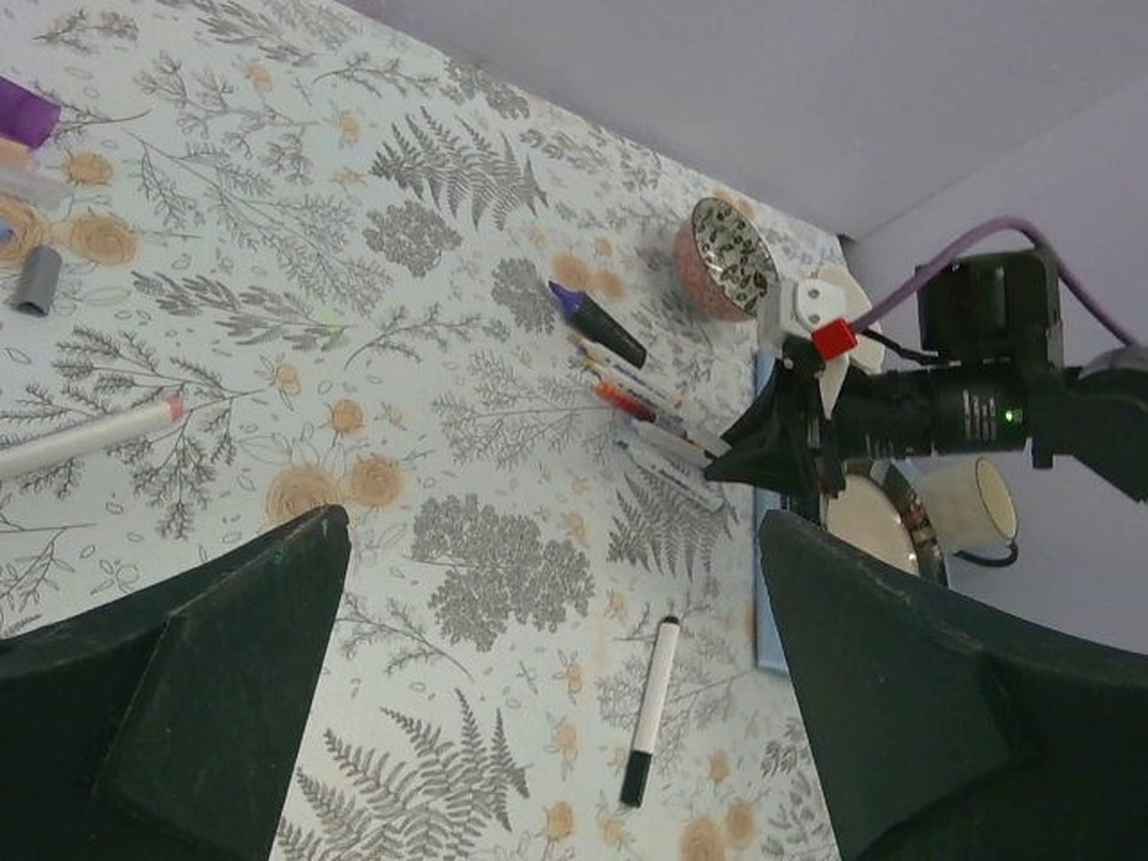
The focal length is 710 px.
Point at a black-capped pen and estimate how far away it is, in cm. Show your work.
Pixel: (650, 709)
Endpoints: (629, 806), (672, 616)
Size in pixels = √((672 − 629)² + (806 − 616)²) = 195 px
True size ≈ 12.4 cm
Distance = focal length × true size / size in pixels = 710 × 12.4 / 195 = 45.1 cm
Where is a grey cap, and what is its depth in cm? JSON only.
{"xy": [36, 278], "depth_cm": 30.4}
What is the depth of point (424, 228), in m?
0.470
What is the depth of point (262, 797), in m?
0.108
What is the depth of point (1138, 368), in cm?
35.8
